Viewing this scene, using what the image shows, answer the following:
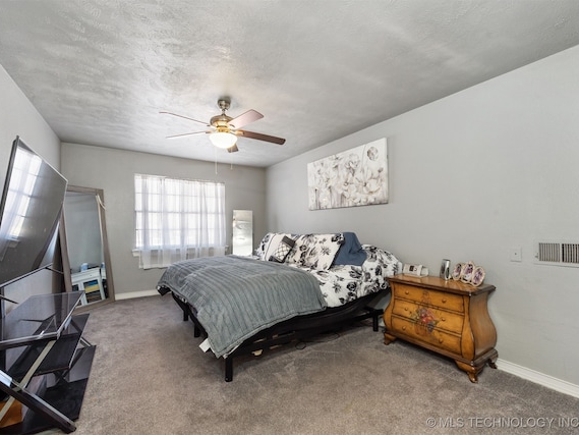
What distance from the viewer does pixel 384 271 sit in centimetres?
299

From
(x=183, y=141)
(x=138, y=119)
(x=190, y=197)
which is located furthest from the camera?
(x=190, y=197)

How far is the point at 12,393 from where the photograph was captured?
1.39 m

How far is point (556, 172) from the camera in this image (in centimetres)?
203

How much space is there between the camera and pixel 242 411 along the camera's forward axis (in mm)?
1739

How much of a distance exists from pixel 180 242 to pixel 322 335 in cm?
313

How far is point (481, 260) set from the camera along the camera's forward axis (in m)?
2.43

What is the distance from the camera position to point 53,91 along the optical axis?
2.47 meters

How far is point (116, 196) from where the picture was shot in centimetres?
436

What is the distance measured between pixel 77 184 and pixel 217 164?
7.36ft

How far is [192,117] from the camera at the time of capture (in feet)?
10.0

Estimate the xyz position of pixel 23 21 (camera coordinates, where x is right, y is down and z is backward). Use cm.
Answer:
(-164, -121, -164)

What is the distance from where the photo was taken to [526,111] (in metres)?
2.18

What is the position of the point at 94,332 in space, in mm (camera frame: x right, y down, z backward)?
(-2207, 1298, -3004)

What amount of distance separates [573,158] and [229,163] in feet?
15.6

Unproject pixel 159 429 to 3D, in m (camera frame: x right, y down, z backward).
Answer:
(-0.77, 1.25, -1.58)

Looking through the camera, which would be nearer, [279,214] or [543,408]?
[543,408]

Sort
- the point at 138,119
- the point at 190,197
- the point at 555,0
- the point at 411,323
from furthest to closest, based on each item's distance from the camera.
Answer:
the point at 190,197 > the point at 138,119 > the point at 411,323 > the point at 555,0

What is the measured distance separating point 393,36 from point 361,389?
249 cm

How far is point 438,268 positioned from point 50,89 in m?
4.10

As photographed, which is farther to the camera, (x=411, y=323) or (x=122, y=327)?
(x=122, y=327)

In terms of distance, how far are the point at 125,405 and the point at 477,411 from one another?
2313 mm

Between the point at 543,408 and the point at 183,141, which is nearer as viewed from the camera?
the point at 543,408
